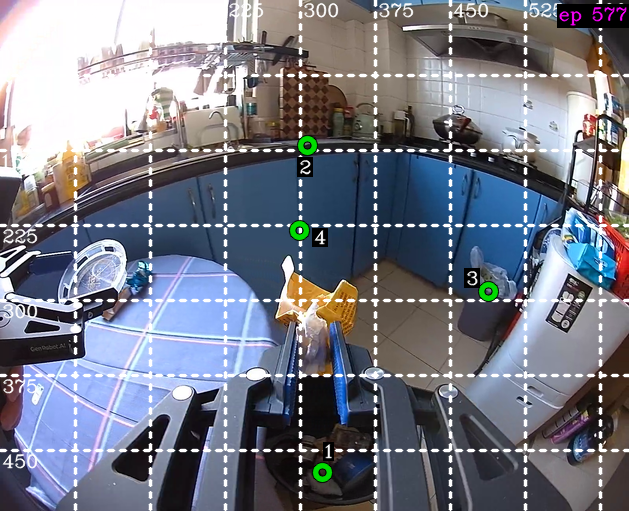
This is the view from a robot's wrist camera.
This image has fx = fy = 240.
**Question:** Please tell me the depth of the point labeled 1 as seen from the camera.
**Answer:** 14.2 in

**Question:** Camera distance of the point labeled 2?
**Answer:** 32.8 in

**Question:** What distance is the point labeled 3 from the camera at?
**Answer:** 33.7 in

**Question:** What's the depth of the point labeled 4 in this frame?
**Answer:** 38.8 in

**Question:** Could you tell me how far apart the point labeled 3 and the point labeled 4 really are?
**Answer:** 34.4 in

